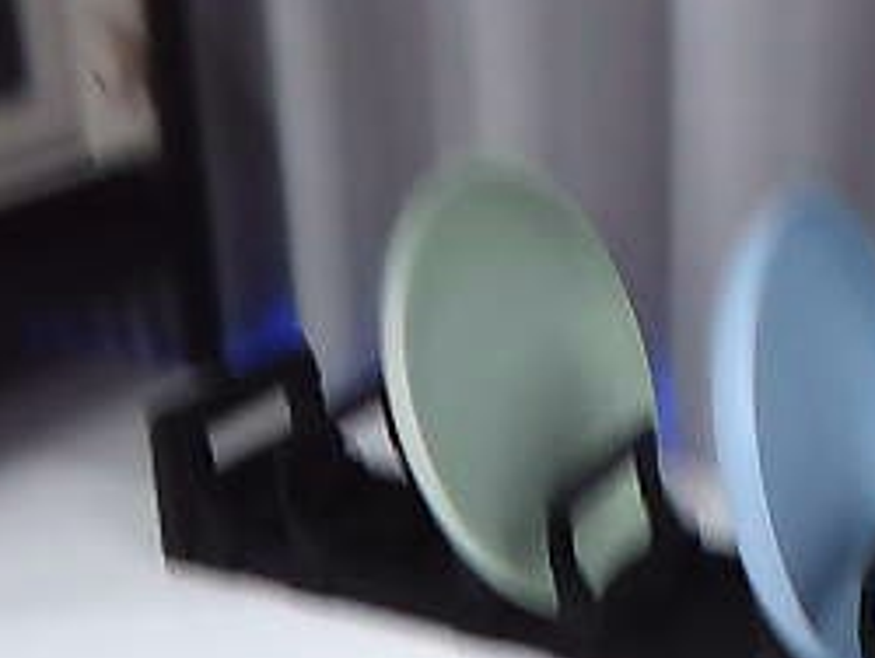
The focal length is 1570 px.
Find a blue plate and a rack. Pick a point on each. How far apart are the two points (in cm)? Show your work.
Blue plate: at (817, 386), depth ≈ 67.3 cm
Rack: at (295, 512), depth ≈ 76.0 cm
Offset in the image plane ≈ 24.6 cm
Depth offset = 76.0 − 67.3 = 8.7 cm
Distance = √(offset in the image plane² + depth offset²) = √(24.6² + 8.7²) = 26.1 cm
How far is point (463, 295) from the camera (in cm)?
70.2
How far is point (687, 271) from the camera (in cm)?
87.7
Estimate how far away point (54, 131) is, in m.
0.886
